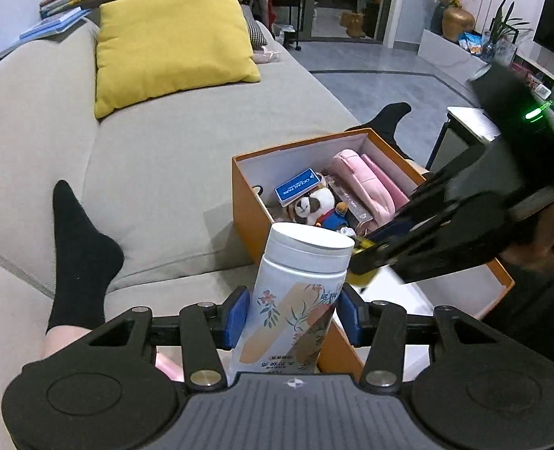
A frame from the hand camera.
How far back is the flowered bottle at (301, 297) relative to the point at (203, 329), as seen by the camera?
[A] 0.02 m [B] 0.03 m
[B] 0.03 m

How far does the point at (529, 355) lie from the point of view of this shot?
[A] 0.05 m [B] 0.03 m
[A] 0.05 m

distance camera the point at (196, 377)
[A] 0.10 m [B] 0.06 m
[B] 0.06 m

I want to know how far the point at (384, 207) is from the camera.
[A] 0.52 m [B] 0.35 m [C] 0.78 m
[B] 0.35 m

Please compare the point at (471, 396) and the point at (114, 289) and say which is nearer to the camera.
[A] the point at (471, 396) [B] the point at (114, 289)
[A] the point at (471, 396)

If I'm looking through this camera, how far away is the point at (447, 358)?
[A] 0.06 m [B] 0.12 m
[A] 0.06 m

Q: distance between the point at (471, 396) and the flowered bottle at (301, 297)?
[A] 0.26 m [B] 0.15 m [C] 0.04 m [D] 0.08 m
[D] 0.08 m

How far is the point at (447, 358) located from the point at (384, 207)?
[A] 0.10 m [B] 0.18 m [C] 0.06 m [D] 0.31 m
[D] 0.31 m

